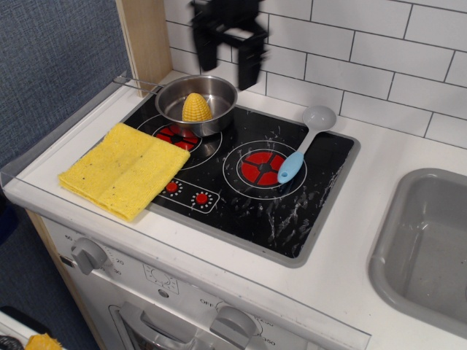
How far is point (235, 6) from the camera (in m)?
0.41
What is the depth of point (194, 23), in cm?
45.3
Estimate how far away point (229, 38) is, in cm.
43.3
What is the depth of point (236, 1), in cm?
40.8
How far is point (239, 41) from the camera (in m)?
0.43
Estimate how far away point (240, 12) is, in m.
0.42
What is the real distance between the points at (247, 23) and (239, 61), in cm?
3.5
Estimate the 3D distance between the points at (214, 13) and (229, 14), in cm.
2.0
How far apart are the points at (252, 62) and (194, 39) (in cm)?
7.6
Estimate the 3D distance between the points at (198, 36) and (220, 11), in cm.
4.6
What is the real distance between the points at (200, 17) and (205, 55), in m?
0.04
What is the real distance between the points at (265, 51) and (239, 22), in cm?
3.7
